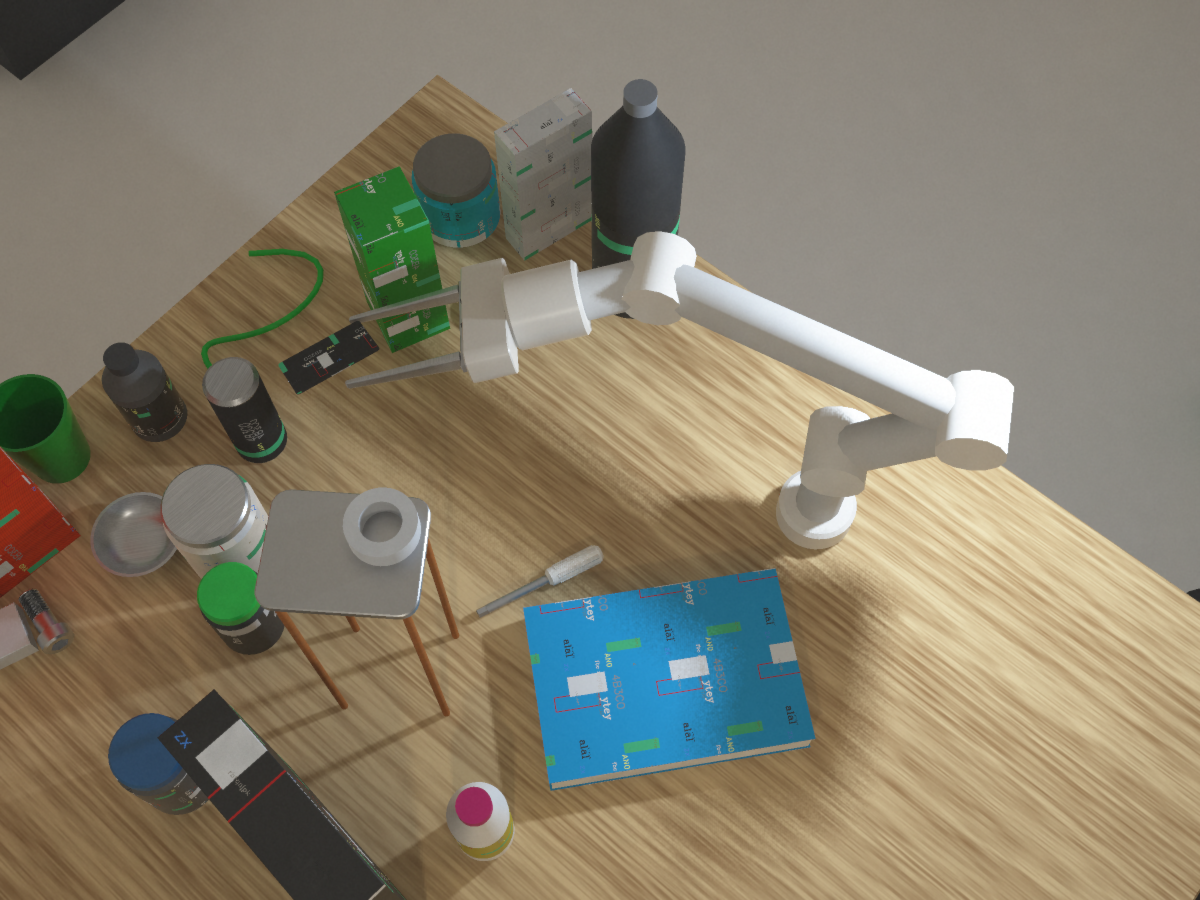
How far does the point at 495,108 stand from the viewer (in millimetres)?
2595

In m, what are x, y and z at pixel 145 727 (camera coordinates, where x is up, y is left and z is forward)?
(-0.235, 0.384, 1.135)

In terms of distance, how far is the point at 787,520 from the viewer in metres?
1.303

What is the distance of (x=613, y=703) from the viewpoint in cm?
122.5

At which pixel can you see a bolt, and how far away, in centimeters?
(46, 623), 126.7 centimeters

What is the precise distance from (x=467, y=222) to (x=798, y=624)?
54.6cm

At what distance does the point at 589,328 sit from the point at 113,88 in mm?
1793

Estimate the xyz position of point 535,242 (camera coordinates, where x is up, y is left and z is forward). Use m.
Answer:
(0.224, 0.070, 1.452)

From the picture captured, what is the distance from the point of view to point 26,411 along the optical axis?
1330mm

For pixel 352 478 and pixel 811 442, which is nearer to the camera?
pixel 811 442

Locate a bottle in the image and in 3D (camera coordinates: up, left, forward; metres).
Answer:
[634,176], at (0.249, -0.031, 1.221)

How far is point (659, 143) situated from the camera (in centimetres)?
120.8

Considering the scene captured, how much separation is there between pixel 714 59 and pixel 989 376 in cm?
171.4

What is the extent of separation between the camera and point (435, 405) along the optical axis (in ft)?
4.571

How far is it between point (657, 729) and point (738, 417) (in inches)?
13.64

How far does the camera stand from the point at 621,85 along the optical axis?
2.618m

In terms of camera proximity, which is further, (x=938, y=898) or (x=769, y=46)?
(x=769, y=46)

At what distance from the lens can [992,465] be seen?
1.099 m

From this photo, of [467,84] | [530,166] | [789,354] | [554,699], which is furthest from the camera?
[467,84]
